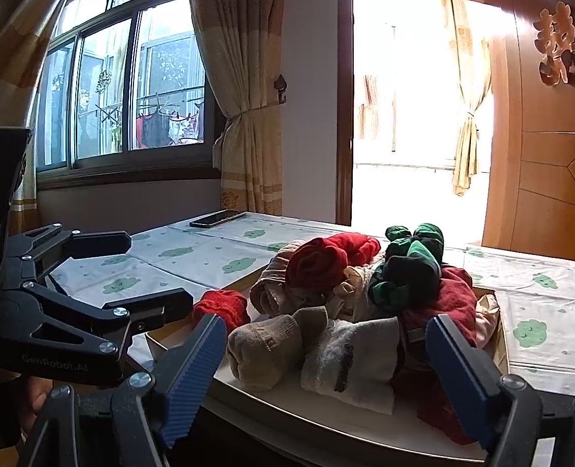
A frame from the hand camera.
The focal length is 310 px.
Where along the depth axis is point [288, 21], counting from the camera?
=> 1.25 m.
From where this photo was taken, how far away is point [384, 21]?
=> 2.50 m.
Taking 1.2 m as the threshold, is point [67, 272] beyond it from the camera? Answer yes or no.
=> No.
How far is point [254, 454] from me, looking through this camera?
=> 0.19 m.
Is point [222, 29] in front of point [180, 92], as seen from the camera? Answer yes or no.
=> Yes.
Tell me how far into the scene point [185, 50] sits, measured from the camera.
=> 1.45 m.
